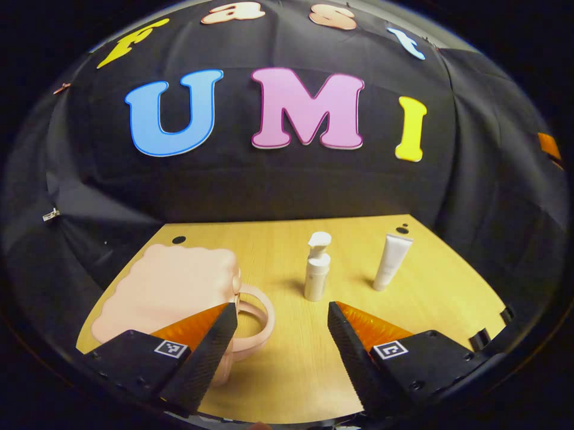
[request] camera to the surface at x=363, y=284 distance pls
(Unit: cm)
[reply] The surface at x=363, y=284 lies at roughly 41.2 cm from the camera.
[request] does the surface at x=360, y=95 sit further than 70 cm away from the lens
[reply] no
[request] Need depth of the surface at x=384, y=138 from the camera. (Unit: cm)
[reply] The surface at x=384, y=138 appears at a camera distance of 55.4 cm.
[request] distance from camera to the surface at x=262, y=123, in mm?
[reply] From the viewpoint of this photo, the surface at x=262, y=123 is 493 mm away.
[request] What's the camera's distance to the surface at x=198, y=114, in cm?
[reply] Measured from the camera, the surface at x=198, y=114 is 44.7 cm away.
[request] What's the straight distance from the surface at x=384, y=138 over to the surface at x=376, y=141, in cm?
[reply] The surface at x=384, y=138 and the surface at x=376, y=141 sit about 3.8 cm from each other.
